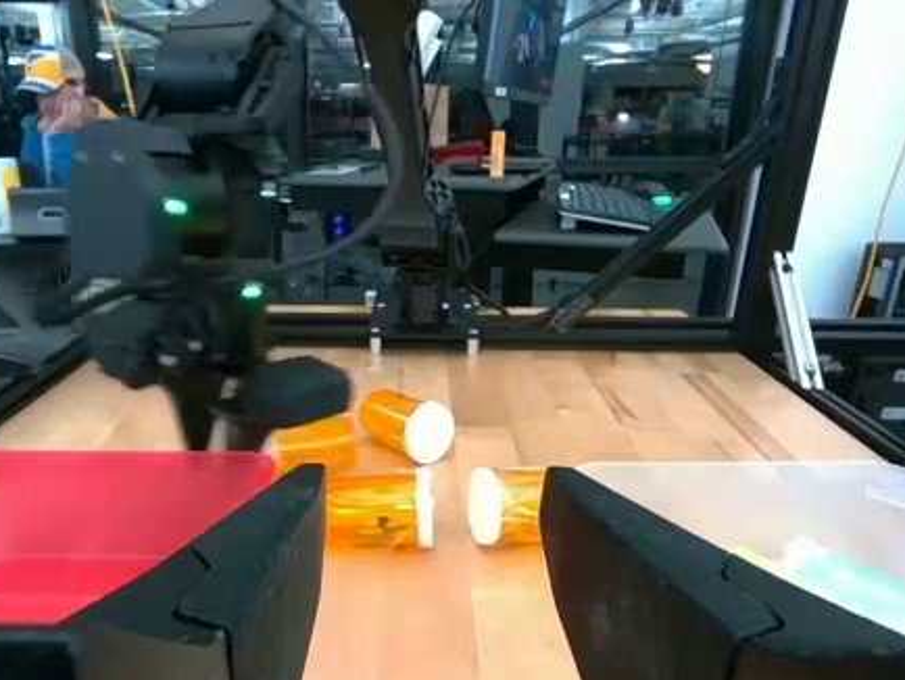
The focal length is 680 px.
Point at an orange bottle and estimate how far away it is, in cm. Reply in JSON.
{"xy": [503, 489], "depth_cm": 39.9}
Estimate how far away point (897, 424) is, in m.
0.77
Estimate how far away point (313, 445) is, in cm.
45.0
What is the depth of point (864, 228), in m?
3.07
